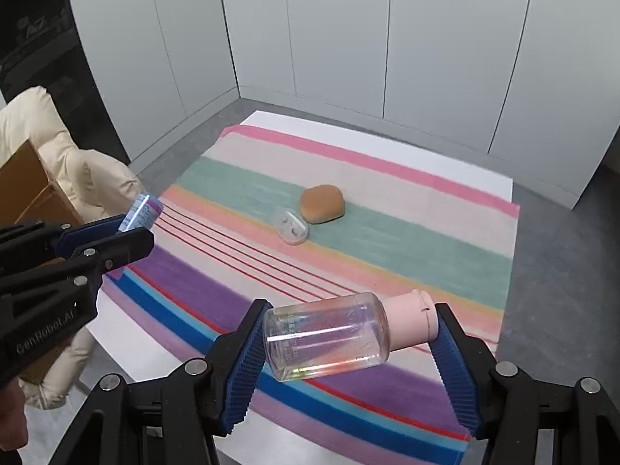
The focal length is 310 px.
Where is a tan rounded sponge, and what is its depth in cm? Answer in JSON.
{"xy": [322, 204], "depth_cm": 42.6}
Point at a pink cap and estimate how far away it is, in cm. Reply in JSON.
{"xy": [411, 315], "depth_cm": 9.6}
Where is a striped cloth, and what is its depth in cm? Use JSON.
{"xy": [411, 229], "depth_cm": 41.8}
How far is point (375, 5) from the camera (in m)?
0.906
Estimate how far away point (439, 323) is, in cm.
9.8
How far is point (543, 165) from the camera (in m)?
1.011
